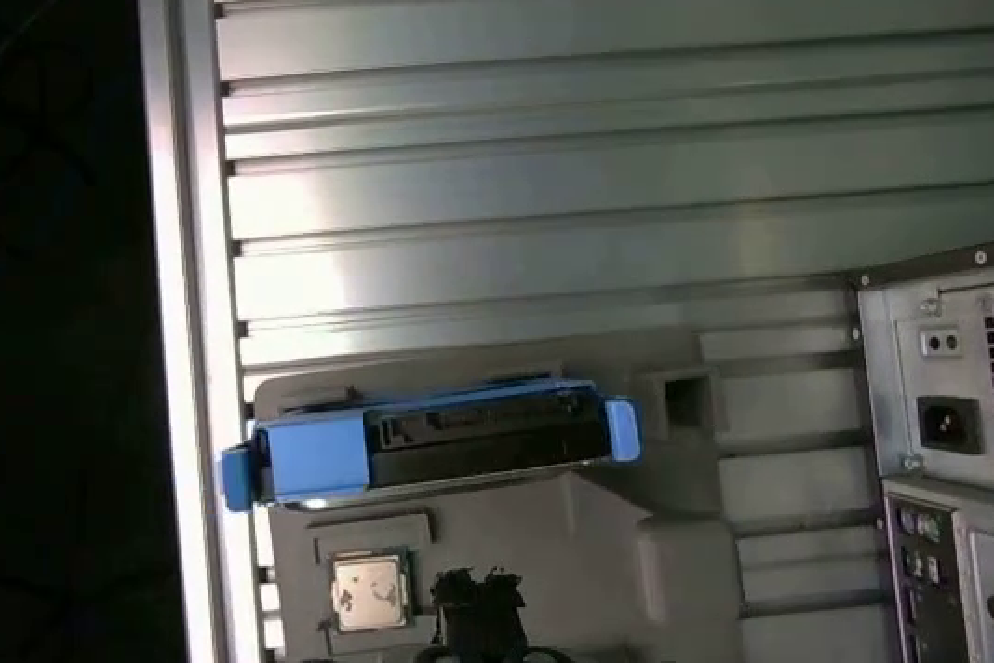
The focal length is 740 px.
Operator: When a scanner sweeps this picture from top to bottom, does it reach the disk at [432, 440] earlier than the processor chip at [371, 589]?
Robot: yes
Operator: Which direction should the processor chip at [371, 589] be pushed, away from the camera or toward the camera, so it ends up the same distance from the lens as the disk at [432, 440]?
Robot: toward the camera
